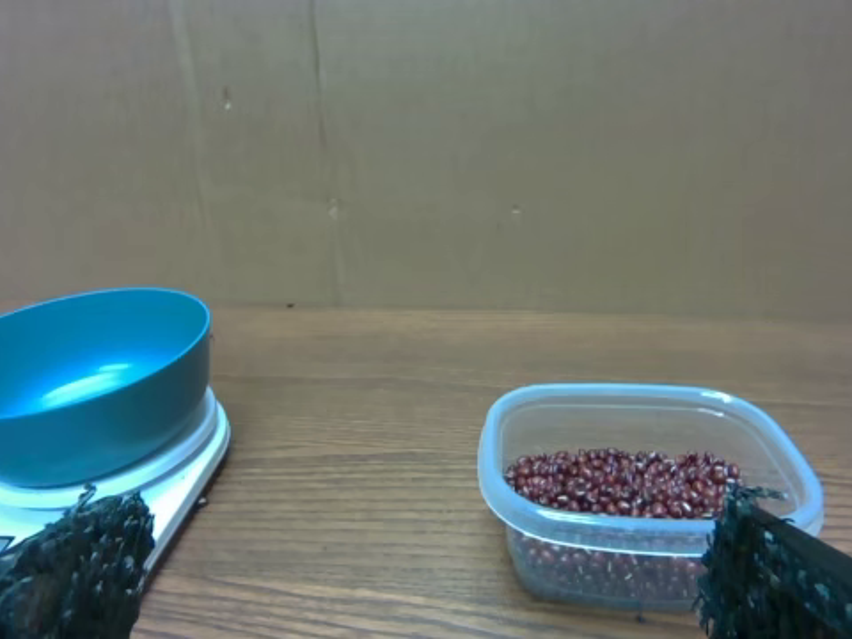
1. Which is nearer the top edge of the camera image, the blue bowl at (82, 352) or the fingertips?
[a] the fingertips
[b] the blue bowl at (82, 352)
b
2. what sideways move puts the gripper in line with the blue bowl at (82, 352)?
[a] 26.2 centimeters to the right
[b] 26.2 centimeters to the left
b
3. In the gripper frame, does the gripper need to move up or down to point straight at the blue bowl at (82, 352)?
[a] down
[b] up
a
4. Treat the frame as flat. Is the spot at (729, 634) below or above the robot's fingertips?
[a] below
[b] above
a
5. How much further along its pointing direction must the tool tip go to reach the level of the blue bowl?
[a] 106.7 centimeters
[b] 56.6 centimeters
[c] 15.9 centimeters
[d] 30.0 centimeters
d
